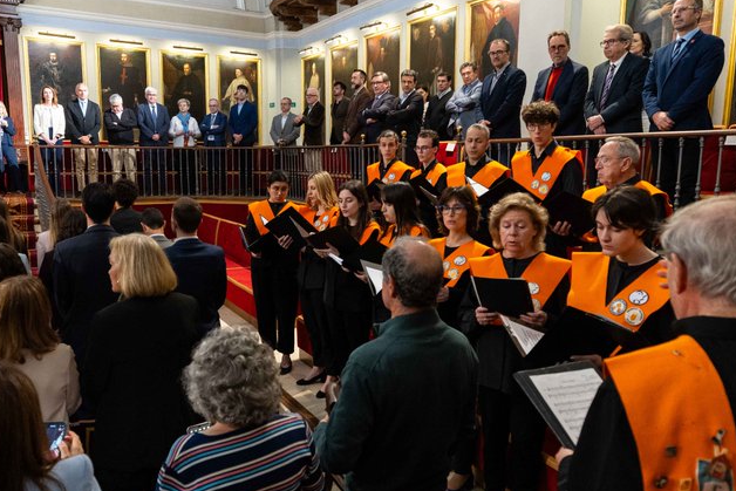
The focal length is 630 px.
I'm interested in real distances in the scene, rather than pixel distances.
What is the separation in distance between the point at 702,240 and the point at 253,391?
109cm

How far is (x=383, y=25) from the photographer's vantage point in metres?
12.6

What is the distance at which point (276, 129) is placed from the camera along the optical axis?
13.0m

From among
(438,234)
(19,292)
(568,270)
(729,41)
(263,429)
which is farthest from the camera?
(729,41)

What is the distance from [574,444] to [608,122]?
17.3ft

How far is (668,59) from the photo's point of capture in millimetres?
5523

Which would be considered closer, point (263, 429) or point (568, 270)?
point (263, 429)

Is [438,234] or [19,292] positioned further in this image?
[438,234]

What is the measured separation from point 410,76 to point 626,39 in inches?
140

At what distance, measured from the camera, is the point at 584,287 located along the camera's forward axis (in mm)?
3046

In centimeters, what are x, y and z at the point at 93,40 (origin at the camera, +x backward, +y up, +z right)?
(-1346, 441, -595)

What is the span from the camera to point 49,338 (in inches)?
97.9

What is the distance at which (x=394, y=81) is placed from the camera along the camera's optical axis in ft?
41.8

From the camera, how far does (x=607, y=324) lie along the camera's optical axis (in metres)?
2.84

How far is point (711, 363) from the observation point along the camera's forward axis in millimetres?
1112

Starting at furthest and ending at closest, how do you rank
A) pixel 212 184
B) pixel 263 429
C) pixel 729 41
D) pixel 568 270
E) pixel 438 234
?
1. pixel 212 184
2. pixel 729 41
3. pixel 438 234
4. pixel 568 270
5. pixel 263 429

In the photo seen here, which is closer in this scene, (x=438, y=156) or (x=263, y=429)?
(x=263, y=429)

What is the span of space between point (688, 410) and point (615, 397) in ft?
0.36

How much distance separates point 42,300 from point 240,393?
1271 mm

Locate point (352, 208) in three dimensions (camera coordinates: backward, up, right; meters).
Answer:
(-4.57, 0.26, -0.13)

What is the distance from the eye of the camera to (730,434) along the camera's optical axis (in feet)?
3.58

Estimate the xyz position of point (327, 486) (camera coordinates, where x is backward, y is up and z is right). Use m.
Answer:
(-2.10, -0.81, -0.14)

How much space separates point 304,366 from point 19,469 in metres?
4.36
